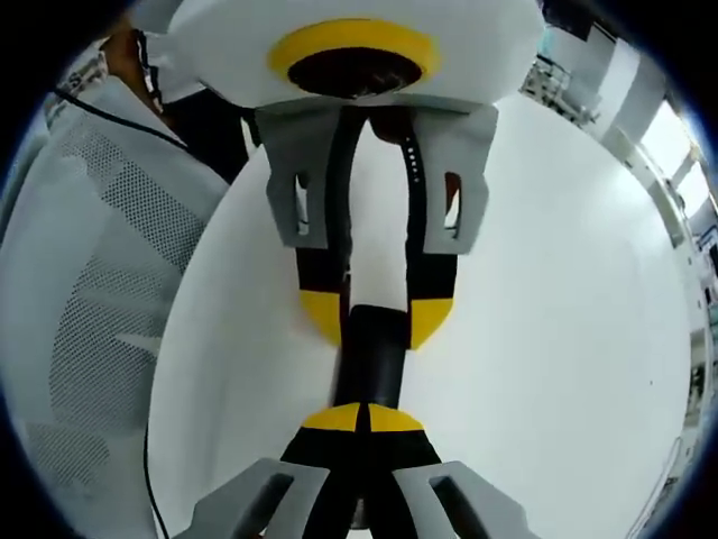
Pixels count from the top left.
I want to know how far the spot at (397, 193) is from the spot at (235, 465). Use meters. The segment joining the spot at (397, 193) and the spot at (235, 465) has a length of 0.263 meters.
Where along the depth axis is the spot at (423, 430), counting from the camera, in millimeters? The z-distance from the camera to the spot at (423, 430) is 80 millimeters.
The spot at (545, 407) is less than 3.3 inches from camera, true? no
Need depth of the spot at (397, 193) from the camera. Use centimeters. The spot at (397, 193) lies at roughly 20.1 centimeters from the camera.
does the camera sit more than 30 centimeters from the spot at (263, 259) no
